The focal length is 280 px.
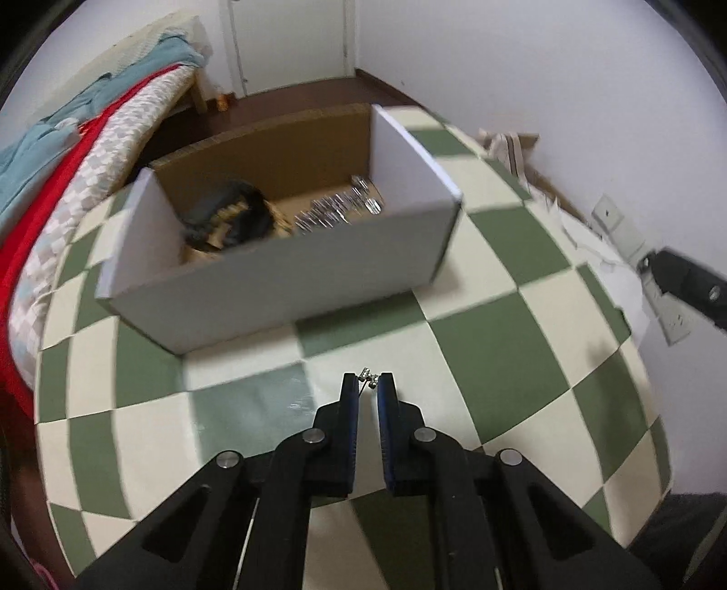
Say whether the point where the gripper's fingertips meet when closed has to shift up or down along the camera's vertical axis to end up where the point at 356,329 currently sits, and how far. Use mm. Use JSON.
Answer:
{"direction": "up", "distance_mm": 22}

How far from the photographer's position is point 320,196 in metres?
0.218

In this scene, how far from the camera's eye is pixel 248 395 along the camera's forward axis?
0.142 m

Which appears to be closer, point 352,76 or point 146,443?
point 146,443

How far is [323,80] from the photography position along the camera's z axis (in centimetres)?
163.7

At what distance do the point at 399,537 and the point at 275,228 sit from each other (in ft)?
0.707

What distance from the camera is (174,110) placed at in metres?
1.342

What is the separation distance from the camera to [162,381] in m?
0.141

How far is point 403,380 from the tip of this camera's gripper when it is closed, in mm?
28

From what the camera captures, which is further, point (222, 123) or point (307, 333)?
point (222, 123)

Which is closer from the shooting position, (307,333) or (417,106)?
(307,333)

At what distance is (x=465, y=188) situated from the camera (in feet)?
0.764

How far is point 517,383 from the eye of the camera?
14.7 cm

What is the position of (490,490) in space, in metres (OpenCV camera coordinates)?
(0.036, 0.053, 0.062)

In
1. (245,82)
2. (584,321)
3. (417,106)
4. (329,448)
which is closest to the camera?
(329,448)

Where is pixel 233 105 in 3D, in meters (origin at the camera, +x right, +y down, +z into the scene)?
(-0.945, -1.445, 1.435)

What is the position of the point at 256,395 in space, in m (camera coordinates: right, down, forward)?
(-0.061, 0.050, 0.142)

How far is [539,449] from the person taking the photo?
0.127 meters

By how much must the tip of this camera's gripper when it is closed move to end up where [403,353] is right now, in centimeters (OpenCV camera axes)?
(2.1, -0.8, 2.6)

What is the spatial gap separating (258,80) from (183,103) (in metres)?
0.611

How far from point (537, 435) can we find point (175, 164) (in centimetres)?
30.4

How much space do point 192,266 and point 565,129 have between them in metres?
0.944

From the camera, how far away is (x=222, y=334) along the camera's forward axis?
0.148 m

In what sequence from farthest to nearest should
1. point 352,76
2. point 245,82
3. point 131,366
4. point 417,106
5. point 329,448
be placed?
point 352,76
point 245,82
point 417,106
point 131,366
point 329,448

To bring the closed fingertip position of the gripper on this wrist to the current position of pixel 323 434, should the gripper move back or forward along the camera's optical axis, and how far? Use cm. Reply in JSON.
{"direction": "back", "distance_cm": 5.2}

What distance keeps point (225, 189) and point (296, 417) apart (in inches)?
5.67

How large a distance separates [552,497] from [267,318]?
5.98 inches
